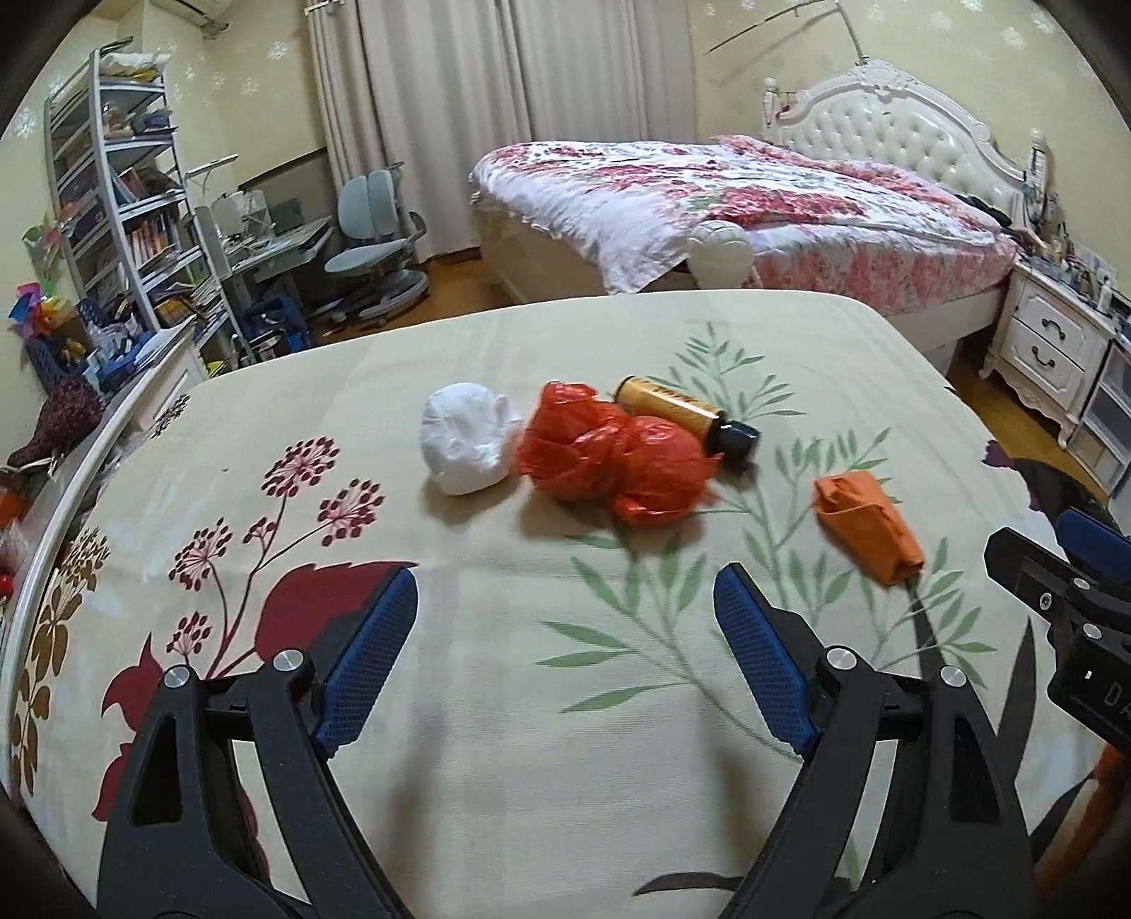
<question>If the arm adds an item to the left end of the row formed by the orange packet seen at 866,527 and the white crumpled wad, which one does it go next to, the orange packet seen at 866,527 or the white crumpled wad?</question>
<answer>The white crumpled wad.</answer>
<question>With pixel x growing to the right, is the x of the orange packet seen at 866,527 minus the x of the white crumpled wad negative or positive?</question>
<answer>Positive.</answer>
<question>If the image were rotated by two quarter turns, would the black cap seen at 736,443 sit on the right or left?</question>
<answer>Left.</answer>
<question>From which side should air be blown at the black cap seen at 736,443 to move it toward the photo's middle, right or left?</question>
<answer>Right.</answer>
